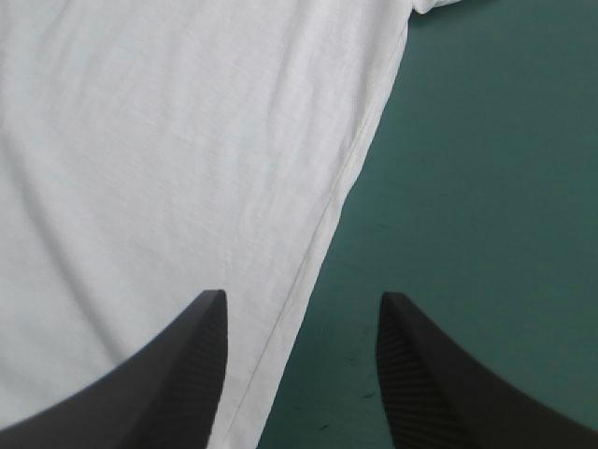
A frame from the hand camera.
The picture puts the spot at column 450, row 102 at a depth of 328 millimetres.
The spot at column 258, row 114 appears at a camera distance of 317 millimetres.
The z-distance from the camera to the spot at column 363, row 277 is 296 millimetres.
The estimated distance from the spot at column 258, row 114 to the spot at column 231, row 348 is 154 millimetres.
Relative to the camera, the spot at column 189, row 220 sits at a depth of 294 millimetres.
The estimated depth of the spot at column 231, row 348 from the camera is 280 millimetres.
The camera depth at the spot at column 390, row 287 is 295 millimetres.
